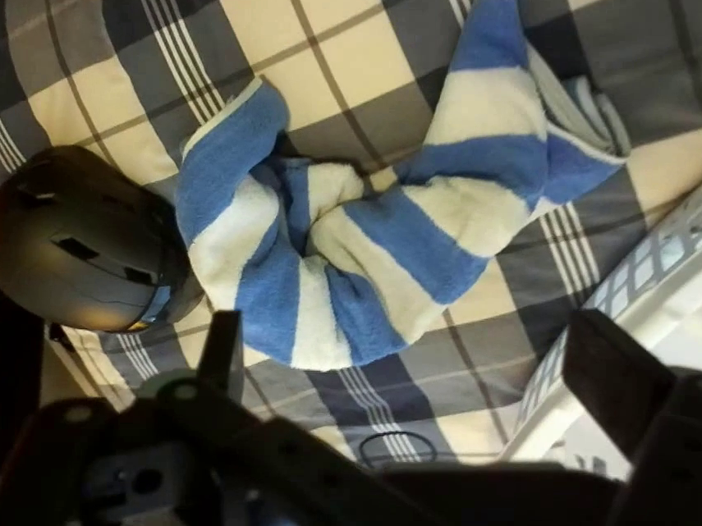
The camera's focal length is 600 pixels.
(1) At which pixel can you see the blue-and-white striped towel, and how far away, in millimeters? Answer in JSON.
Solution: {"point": [265, 302], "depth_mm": 616}
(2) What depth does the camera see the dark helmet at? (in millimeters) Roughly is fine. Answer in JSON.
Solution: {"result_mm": 706}
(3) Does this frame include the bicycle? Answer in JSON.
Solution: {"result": false}
